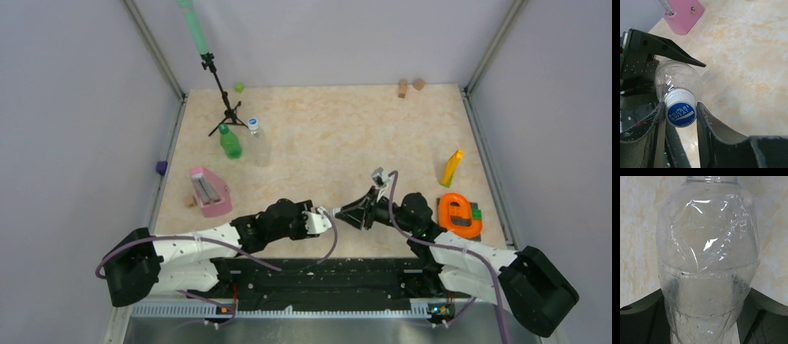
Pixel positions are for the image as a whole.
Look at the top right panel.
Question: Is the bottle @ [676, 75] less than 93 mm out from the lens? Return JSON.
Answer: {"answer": false}

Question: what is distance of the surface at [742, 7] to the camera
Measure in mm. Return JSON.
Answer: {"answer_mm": 392}

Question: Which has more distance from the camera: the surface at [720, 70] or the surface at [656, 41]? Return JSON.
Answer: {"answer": "surface at [720, 70]"}

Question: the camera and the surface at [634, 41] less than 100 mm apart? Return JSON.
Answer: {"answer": false}

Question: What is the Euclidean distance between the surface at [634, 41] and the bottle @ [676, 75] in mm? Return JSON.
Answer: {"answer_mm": 60}

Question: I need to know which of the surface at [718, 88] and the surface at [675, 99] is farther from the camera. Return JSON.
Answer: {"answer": "surface at [718, 88]"}

